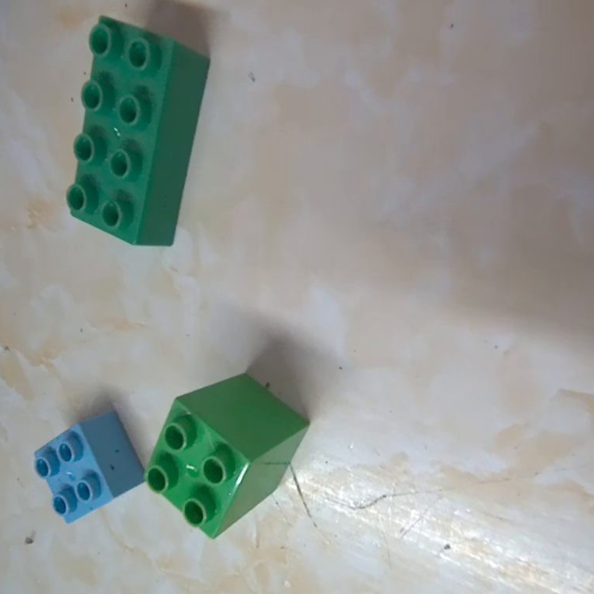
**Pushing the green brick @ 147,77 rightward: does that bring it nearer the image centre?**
yes

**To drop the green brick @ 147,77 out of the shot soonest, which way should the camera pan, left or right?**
right

